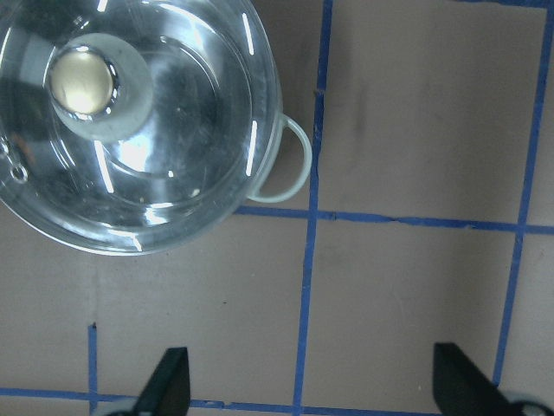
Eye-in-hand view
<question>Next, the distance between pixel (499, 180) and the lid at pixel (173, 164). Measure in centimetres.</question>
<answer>35.1 centimetres</answer>
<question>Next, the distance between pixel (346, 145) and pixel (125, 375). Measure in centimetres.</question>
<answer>37.2 centimetres</answer>
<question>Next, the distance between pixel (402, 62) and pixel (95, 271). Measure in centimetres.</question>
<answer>40.9 centimetres</answer>
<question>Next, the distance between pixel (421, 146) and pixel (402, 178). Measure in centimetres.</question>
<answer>4.0 centimetres</answer>
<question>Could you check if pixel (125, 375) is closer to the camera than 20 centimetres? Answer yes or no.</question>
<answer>no</answer>
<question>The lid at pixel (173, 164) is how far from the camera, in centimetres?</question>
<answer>39.4 centimetres</answer>
